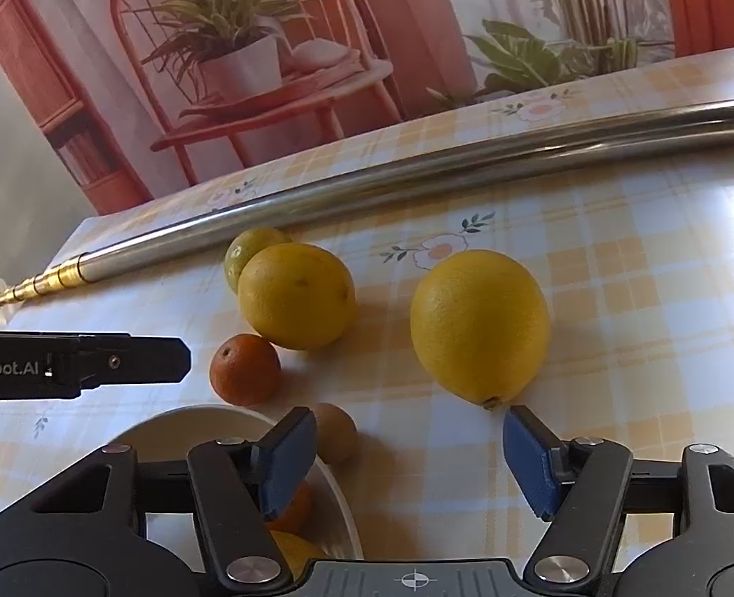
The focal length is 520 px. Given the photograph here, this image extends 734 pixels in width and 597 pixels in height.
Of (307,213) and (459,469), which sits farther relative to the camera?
(307,213)

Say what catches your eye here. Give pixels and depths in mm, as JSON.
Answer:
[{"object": "big lemon", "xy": [480, 326], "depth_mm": 180}, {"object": "bowl", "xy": [180, 431], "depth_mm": 239}]

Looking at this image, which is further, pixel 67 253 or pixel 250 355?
pixel 67 253

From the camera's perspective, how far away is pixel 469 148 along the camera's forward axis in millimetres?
304

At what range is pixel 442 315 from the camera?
18.9 cm

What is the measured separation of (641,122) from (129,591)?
1.020 feet

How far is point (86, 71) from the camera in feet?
2.55

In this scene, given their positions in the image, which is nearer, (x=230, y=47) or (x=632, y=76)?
(x=632, y=76)

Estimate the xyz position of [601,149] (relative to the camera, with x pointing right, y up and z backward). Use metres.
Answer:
(0.134, 0.086, -0.272)

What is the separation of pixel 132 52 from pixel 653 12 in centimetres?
78.3

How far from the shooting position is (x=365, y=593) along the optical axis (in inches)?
2.20

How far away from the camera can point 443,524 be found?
0.591 ft

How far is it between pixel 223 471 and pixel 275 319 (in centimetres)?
16.6

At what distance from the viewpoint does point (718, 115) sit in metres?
0.24

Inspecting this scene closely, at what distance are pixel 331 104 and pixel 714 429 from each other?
710 mm

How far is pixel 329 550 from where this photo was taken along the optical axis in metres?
0.18

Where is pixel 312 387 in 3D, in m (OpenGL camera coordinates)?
(-0.028, -0.044, -0.257)

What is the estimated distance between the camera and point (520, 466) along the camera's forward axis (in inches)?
4.31
